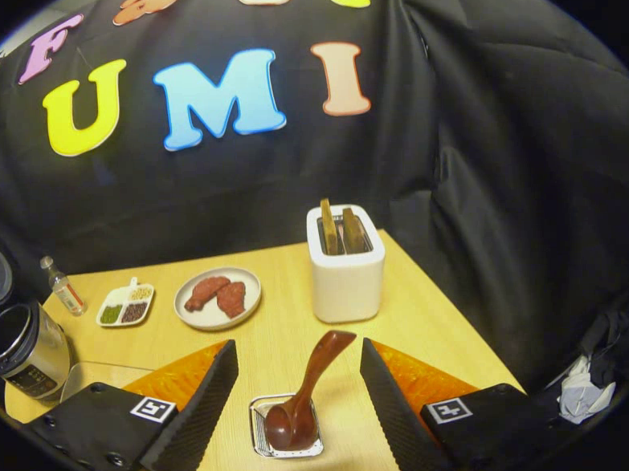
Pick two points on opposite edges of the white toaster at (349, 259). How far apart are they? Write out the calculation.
Actual size ≈ 11.3 cm
Edge pixels: (312, 263), (385, 256)
Size in the image = √((385 - 312)² + (263 - 256)²) = 73 px
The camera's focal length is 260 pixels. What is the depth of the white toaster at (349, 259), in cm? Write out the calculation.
Depth = focal length · actual size / size in the image = 260 · 11.3 / 73 = 40.2 cm
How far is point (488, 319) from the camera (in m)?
0.635
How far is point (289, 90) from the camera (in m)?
0.637
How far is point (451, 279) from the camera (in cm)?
78.1
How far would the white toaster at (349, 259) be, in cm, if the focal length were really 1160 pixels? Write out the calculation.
Depth = focal length · actual size / size in the image = 1160 · 11.3 / 73 = 179.6 cm
